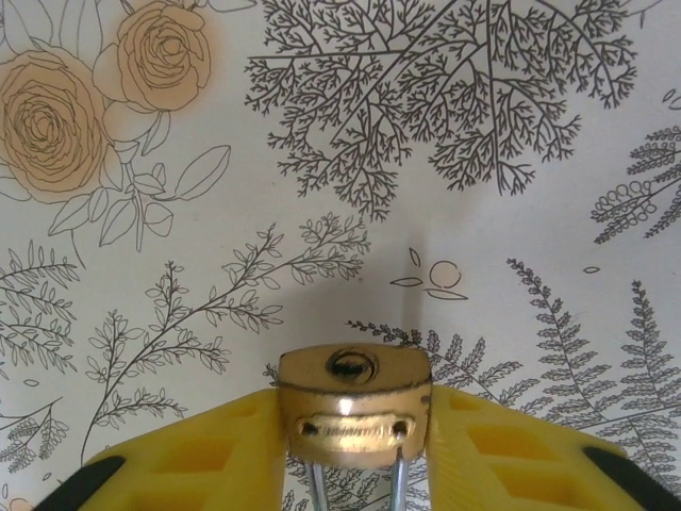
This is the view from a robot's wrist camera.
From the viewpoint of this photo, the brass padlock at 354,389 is 7.6 centimeters away.
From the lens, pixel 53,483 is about 14.5 centimeters away.
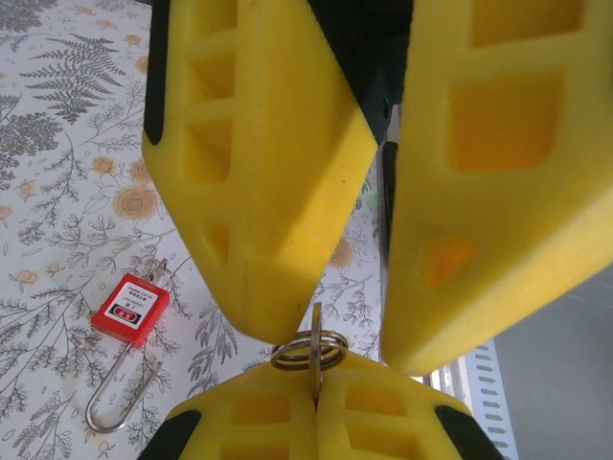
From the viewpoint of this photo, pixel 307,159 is 6.6 centimeters away.
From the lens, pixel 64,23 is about 46.8 centimeters away.
